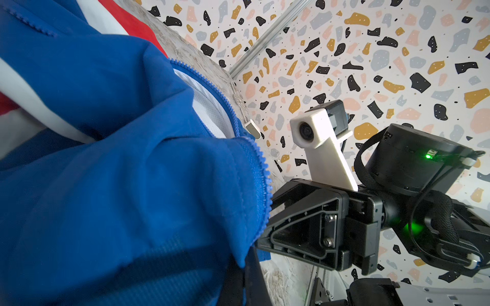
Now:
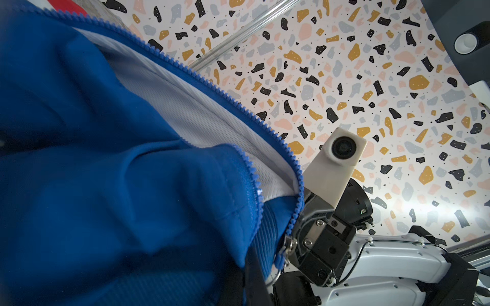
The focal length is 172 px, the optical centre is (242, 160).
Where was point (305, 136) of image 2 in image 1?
[379, 115]
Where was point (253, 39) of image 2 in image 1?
[304, 14]
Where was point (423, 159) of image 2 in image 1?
out of view
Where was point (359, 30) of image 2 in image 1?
out of view
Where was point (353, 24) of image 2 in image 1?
out of view
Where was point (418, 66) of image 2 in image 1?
out of view
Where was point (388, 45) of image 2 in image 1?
out of view
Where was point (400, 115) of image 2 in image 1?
out of view
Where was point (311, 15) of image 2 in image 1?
out of view
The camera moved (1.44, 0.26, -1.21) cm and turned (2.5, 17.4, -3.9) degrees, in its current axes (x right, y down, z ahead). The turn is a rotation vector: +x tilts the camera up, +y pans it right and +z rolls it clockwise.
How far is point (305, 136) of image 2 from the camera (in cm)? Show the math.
In image 1: (379, 115)
Lens distortion: small
Without the rotation = (379, 115) rotated by (-2.5, -17.4, 3.9) degrees = (310, 136)
Parallax in x = 310 - 305 = 5 px, too small to triangulate
Depth ~ 71.6 cm
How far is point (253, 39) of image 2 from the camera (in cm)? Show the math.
In image 1: (304, 14)
Lens distortion: small, but non-square pixels can throw off triangulation
Depth ~ 73.3 cm
